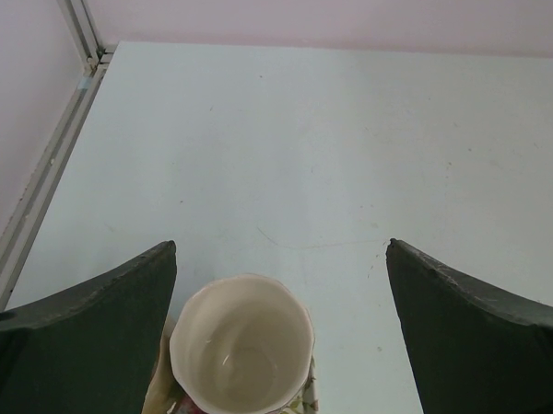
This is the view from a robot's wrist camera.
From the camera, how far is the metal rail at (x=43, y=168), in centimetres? 46 cm
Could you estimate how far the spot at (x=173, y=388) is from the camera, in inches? 9 in
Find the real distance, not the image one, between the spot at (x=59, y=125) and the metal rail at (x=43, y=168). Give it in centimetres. 9 cm
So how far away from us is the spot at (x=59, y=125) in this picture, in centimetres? 52 cm
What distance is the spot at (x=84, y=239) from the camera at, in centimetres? 37 cm
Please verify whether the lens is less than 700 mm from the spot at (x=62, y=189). yep
